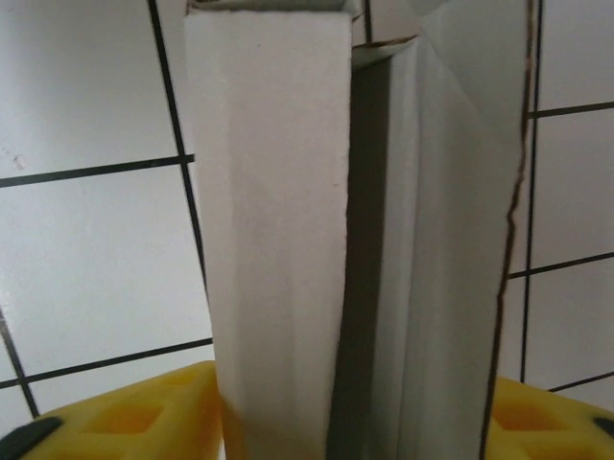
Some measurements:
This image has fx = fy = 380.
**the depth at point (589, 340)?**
Roughly 27.6 centimeters.

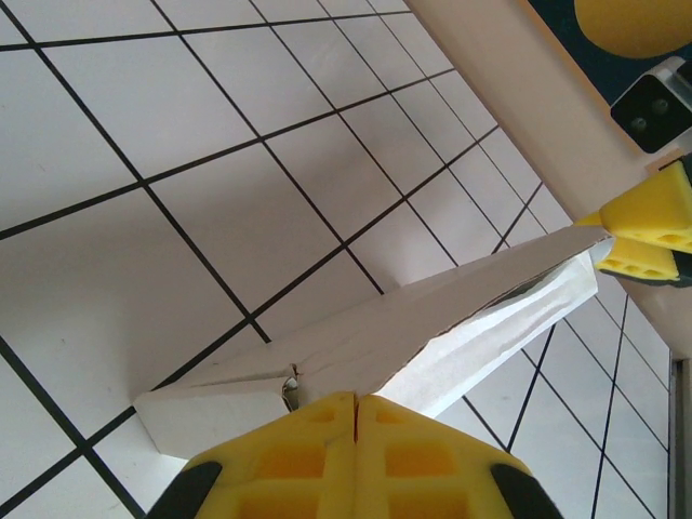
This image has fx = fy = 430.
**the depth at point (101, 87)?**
Roughly 25.7 centimeters.

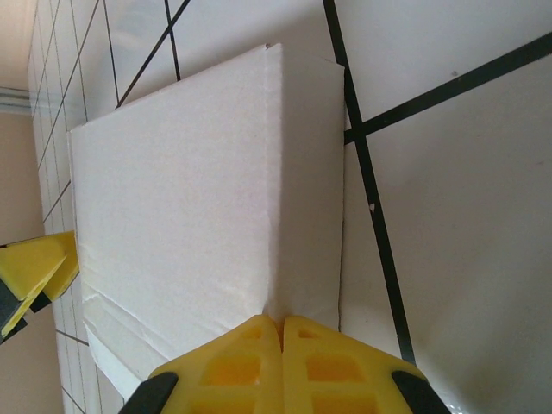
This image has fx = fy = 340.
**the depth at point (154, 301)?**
Roughly 15.5 centimeters.

